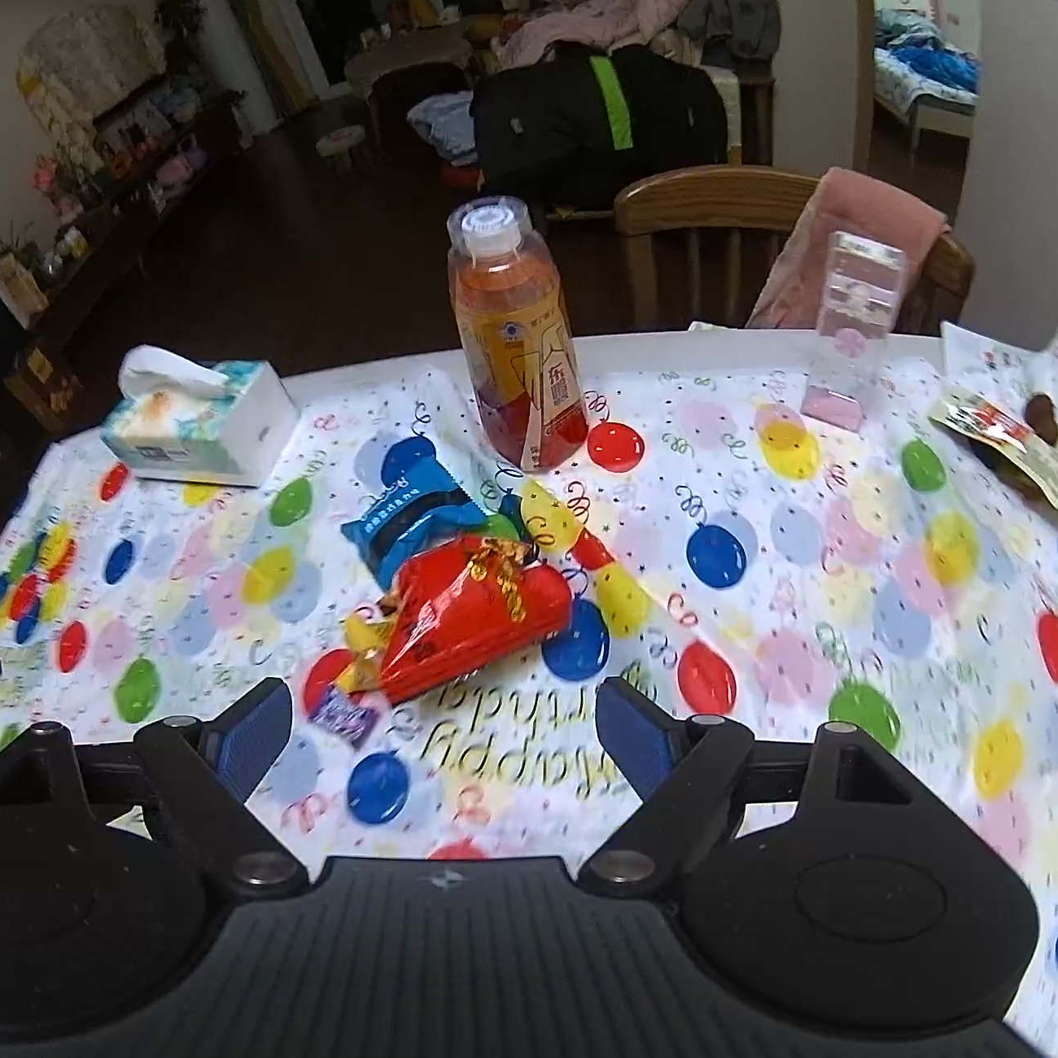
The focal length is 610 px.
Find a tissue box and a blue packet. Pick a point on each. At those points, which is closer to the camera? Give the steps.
Tissue box: pixel (172, 435), depth ~ 44.2 cm
Blue packet: pixel (426, 504), depth ~ 39.0 cm
Compare the depths: 39.0 < 44.2
Closer to the camera: blue packet
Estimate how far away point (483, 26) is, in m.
2.583
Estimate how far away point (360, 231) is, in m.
2.152
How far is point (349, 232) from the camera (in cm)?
216.3
